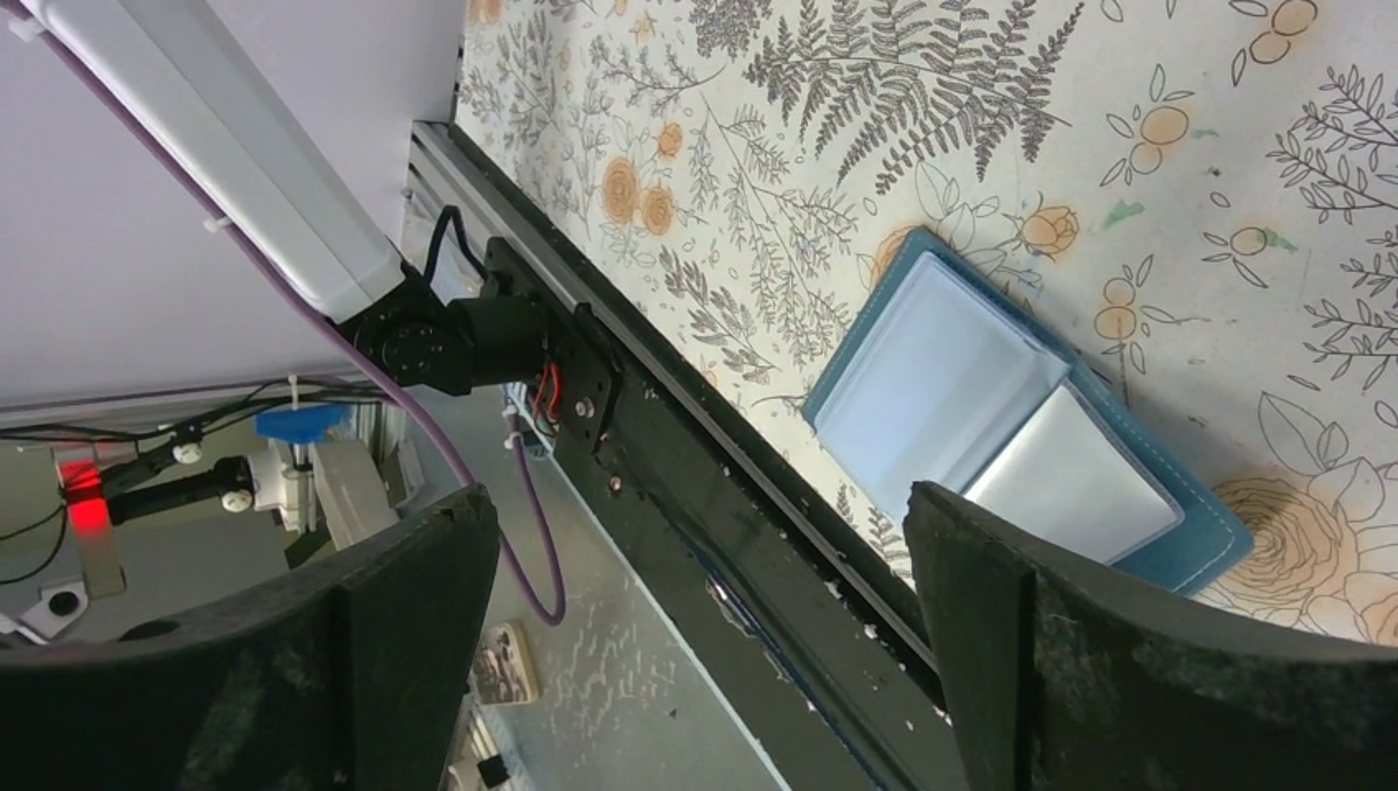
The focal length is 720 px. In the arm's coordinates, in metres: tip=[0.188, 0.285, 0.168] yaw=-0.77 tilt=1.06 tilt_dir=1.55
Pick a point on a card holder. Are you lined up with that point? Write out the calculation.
Card holder: at (991, 396)
Going straight down, the gripper lands at: (1044, 404)
Gap right in the image ~ -0.019 m
Gap up in the image ~ 0.001 m
Image right, in the arm's axes = (cos(yaw), sin(yaw)) = (cos(-0.77), sin(-0.77)) = (0.718, -0.696)
Image up, in the arm's axes = (-sin(yaw), cos(yaw)) = (0.696, 0.718)
Move = gap right * image right + gap up * image up = -0.019 * (0.718, -0.696) + 0.001 * (0.696, 0.718) = (-0.013, 0.014) m
Goal = tip + move = (0.188, 0.285) + (-0.013, 0.014) = (0.175, 0.299) m
Length of the move = sqrt((-0.013)**2 + 0.014**2) = 0.019 m
Lined up (within 0.02 m)? 0.019 < 0.02, so yes
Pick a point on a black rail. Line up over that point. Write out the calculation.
Black rail: at (660, 445)
Going straight down, the gripper lands at: (1044, 404)
Gap right in the image ~ -0.235 m
Gap up in the image ~ -0.059 m
Image right, in the arm's axes = (cos(yaw), sin(yaw)) = (cos(-0.77), sin(-0.77)) = (0.718, -0.696)
Image up, in the arm's axes = (-sin(yaw), cos(yaw)) = (0.696, 0.718)
Move = gap right * image right + gap up * image up = -0.235 * (0.718, -0.696) + (-0.059) * (0.696, 0.718) = (-0.210, 0.121) m
Goal = tip + move = (0.188, 0.285) + (-0.210, 0.121) = (-0.022, 0.406) m
Length of the move = sqrt((-0.210)**2 + 0.121**2) = 0.242 m
Lined up before moving (within 0.02 m)? 0.242 >= 0.02, so no
